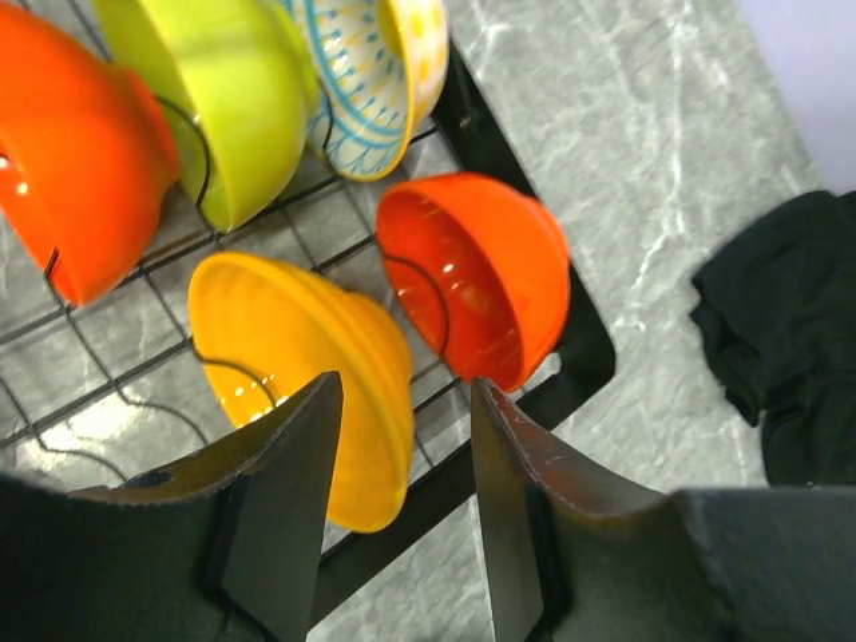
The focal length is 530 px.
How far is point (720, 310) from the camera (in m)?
0.383
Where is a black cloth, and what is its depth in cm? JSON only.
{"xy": [773, 317], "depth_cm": 38.4}
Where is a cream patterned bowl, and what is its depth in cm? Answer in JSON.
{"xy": [379, 50], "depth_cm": 27.1}
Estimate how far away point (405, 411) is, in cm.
19.1
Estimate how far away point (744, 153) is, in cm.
43.5
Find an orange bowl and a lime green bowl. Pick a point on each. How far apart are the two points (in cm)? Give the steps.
Orange bowl: pixel (87, 147), depth ≈ 16.3 cm
Lime green bowl: pixel (230, 60), depth ≈ 17.5 cm
Gap across the image ≈ 5.3 cm
Depth gap = 17.5 − 16.3 = 1.2 cm
Distance = √(gap across the image² + depth gap²) = √(5.3² + 1.2²) = 5.4 cm
